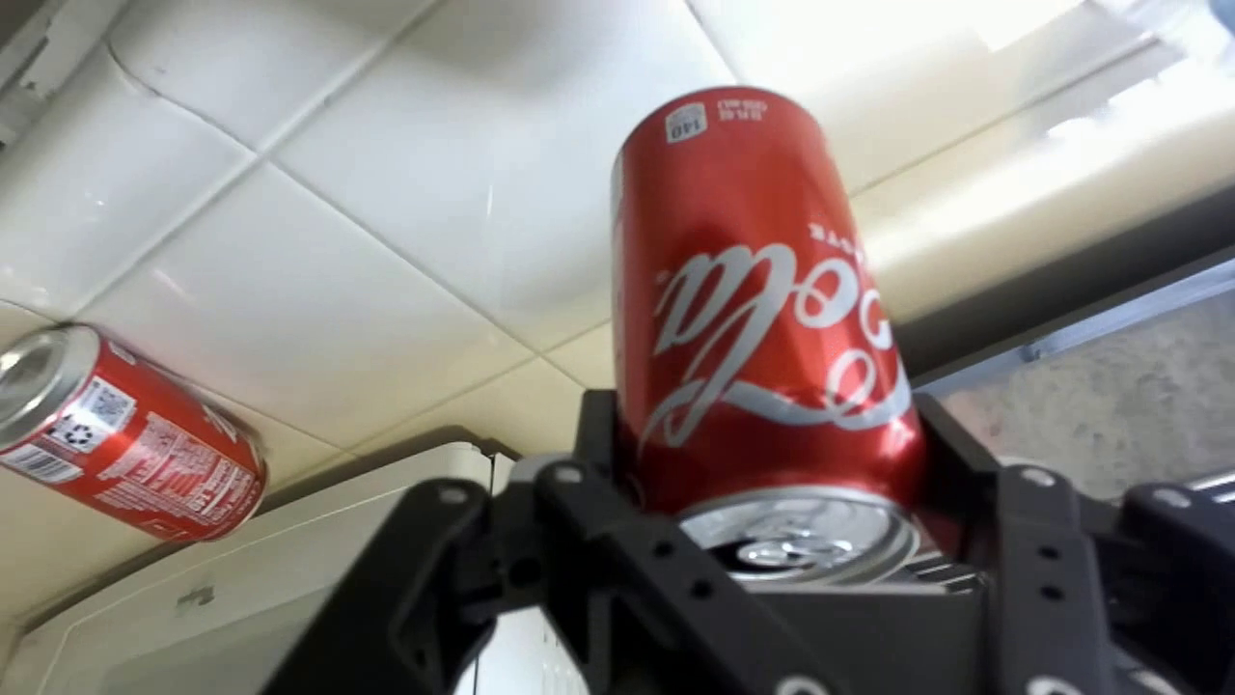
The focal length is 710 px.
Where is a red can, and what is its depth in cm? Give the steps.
Location: (742, 242)
Endpoints: (614, 369), (885, 315)
Span in the image = sqrt((885 - 614)^2 + (369 - 315)^2) = 276 px
Real span: about 5.7 cm
Depth = focal length * real span / span in the image = 710 * 5.7 / 276 = 14.7 cm
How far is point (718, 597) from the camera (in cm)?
8.5
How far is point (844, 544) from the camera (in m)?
0.13
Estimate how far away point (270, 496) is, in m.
0.47
